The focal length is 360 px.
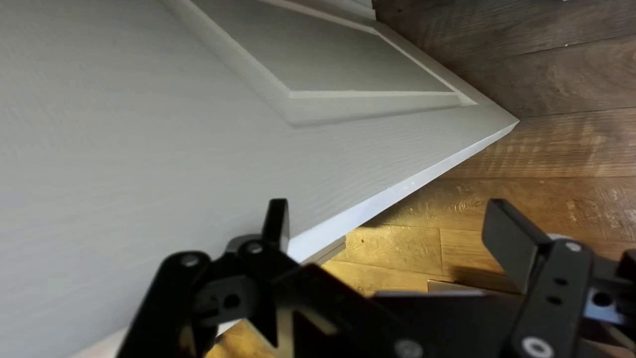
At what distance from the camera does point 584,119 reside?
85.4 centimetres

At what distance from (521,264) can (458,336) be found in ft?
0.213

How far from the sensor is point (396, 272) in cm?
122.4

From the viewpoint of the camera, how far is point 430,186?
43.21 inches

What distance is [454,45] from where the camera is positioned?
980 mm

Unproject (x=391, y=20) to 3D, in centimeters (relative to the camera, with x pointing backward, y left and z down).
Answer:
(-105.9, -20.6, -46.4)

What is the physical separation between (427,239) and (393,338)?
112.4 centimetres

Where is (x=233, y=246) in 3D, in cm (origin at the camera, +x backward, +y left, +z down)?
(-12.2, 2.9, 2.2)

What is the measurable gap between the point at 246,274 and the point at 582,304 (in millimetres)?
87

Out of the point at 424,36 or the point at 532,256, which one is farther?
the point at 424,36

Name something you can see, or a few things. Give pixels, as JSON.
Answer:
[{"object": "door", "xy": [164, 148]}]

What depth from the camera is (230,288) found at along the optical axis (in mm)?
112

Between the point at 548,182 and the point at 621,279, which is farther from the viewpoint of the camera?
the point at 548,182

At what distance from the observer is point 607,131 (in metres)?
0.835

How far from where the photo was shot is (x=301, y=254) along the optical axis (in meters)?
0.182

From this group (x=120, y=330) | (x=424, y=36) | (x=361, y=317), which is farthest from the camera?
(x=424, y=36)

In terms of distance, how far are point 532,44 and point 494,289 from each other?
66.5 cm

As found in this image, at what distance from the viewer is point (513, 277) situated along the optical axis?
138 mm
